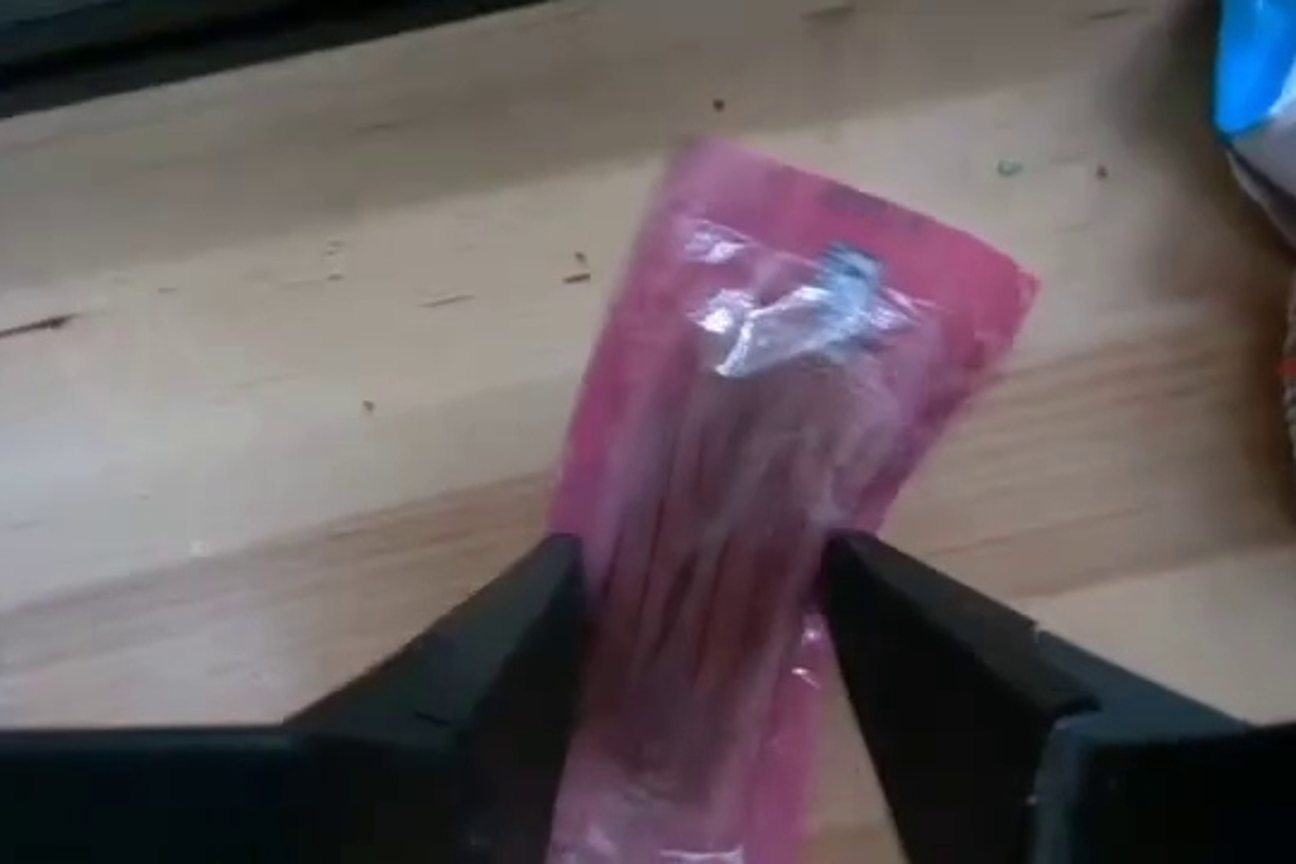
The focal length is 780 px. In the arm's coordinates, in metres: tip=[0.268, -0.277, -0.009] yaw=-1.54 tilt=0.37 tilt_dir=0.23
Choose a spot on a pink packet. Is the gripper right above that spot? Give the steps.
Pink packet: pixel (817, 315)
Going straight down, the gripper lands at: (719, 567)
Gap right in the picture ≈ 0.012 m
Gap up in the picture ≈ 0.034 m
Picture right, in the arm's axes = (cos(yaw), sin(yaw)) = (cos(-1.54), sin(-1.54)) = (0.031, -1.000)
Picture up, in the arm's axes = (-sin(yaw), cos(yaw)) = (1.000, 0.031)
Move = gap right × picture right + gap up × picture up = 0.012 × (0.031, -1.000) + 0.034 × (1.000, 0.031) = (0.034, -0.011) m
Goal = tip + move = (0.268, -0.277) + (0.034, -0.011) = (0.302, -0.288) m
Distance to move = √(0.034² + (-0.011)²) = 0.036 m
Lined up (within 0.02 m)? 0.036 ≥ 0.02, so no
